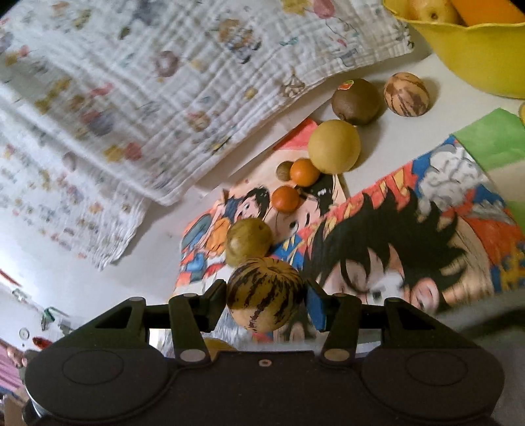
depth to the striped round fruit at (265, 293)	0.123 m
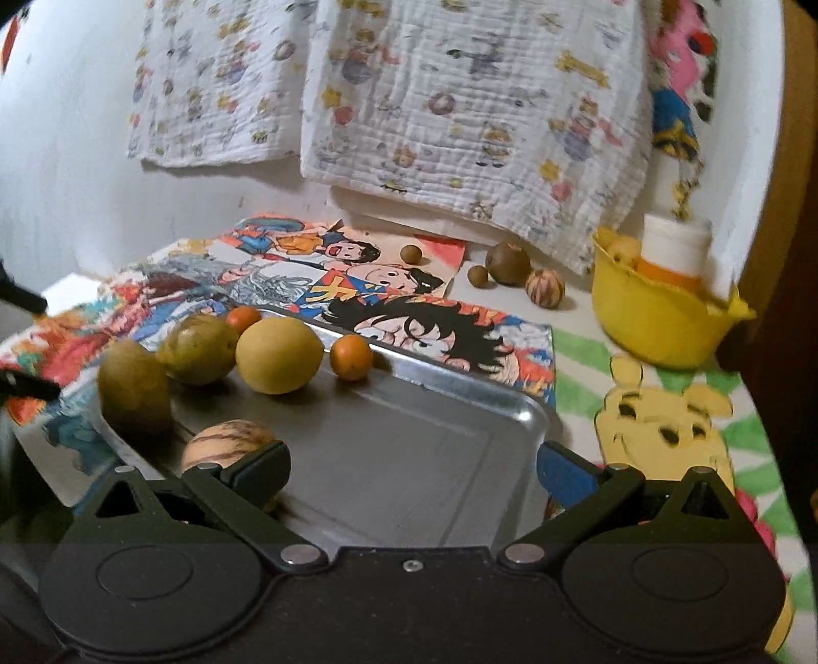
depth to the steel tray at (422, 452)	0.238 m
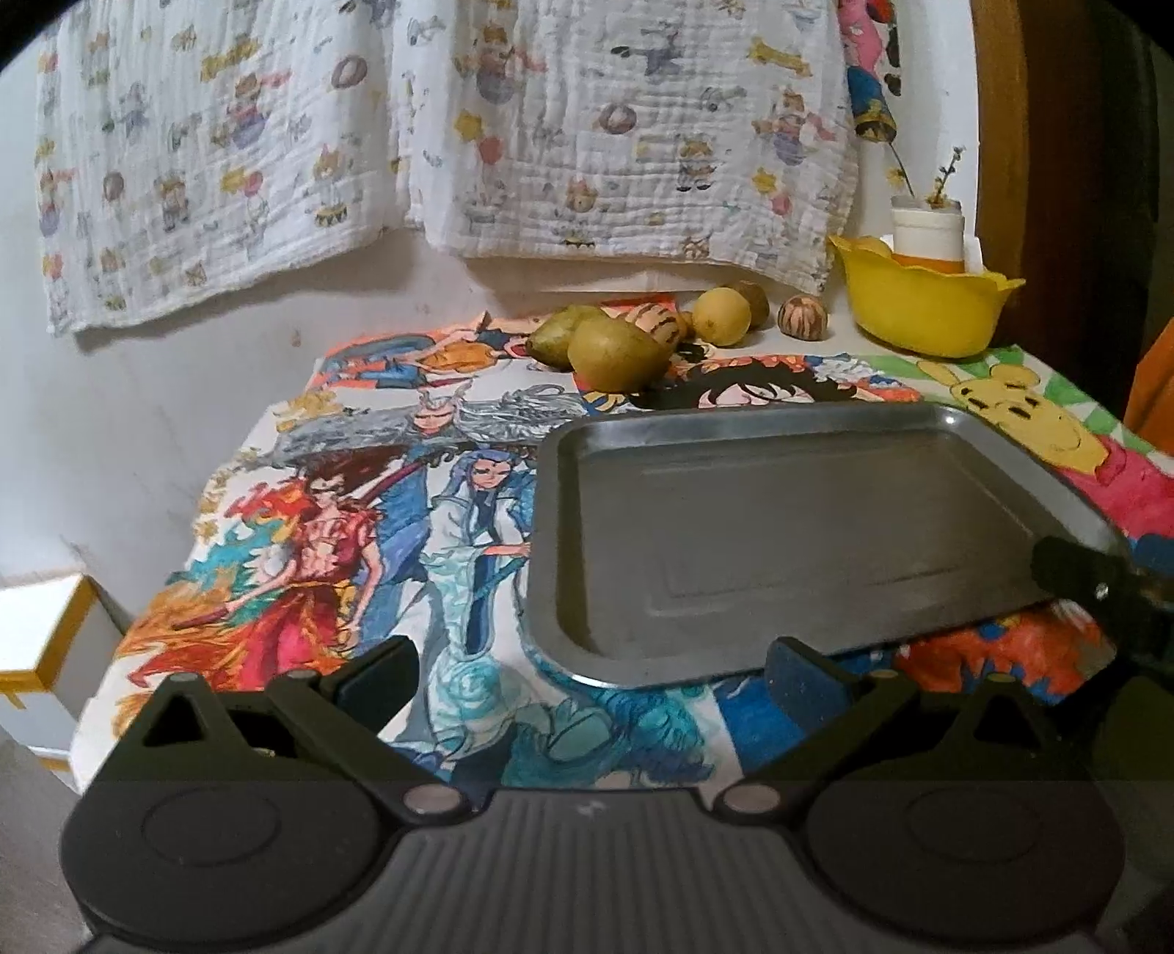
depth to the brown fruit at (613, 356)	0.380 m
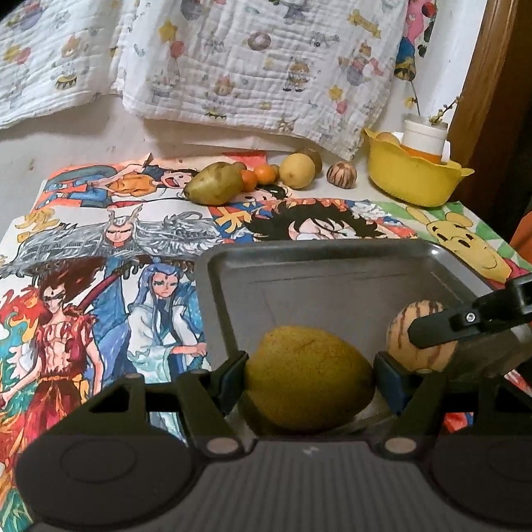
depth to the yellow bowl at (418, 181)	0.480 m
